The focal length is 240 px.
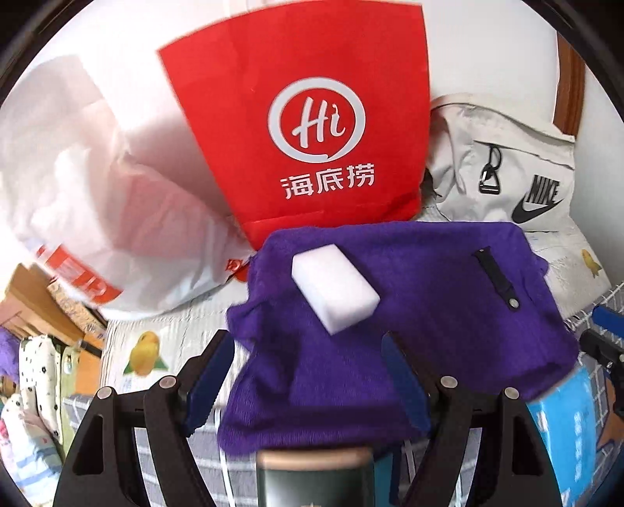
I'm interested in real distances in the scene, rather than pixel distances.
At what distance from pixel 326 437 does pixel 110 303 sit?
0.848 ft

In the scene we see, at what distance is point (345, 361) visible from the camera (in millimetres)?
209

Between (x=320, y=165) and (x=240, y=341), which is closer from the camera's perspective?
(x=240, y=341)

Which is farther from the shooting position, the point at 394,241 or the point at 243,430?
the point at 394,241

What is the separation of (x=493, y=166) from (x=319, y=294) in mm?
266

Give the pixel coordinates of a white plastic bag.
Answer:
(97, 203)

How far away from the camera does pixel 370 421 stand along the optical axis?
170 millimetres

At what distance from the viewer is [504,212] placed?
23.0cm

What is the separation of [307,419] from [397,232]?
21.4cm

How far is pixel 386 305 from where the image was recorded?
23.6 centimetres

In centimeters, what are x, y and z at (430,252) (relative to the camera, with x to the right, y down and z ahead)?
(14.6, -2.3, 26.0)

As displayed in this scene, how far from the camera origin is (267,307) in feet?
0.741

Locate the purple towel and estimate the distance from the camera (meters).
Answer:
[429,312], 0.222 meters

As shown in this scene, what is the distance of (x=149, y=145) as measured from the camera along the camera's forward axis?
0.259 meters

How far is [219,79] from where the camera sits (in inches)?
5.45

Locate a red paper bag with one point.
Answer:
(312, 129)

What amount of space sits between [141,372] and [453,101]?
507mm

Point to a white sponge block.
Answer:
(335, 286)

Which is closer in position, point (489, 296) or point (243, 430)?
point (243, 430)

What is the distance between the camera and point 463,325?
20.5 centimetres

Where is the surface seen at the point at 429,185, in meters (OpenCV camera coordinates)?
(0.172, -0.121, 0.293)
